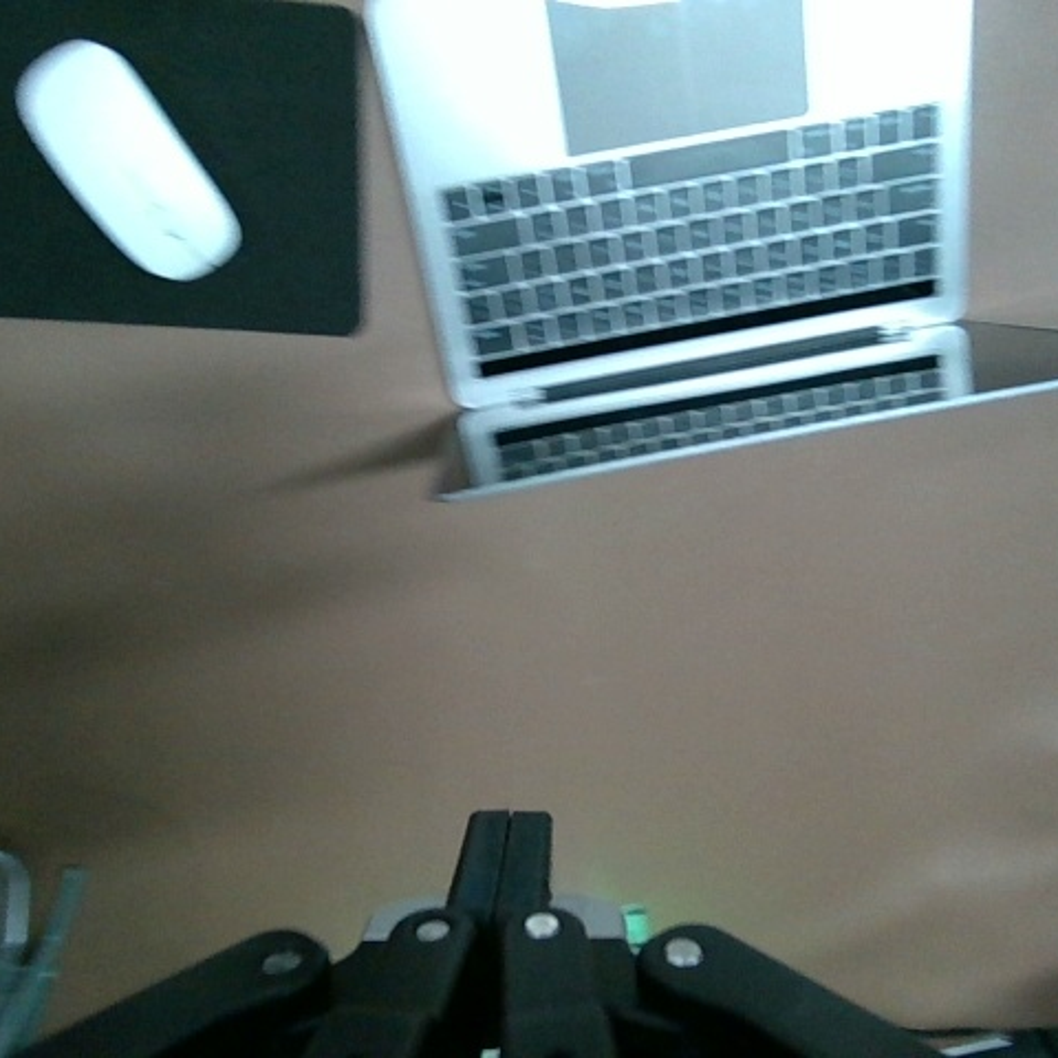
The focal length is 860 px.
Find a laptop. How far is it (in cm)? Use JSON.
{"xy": [693, 232], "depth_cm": 47.0}
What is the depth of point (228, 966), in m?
0.108
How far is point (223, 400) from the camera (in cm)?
48.6
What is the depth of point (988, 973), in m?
0.733
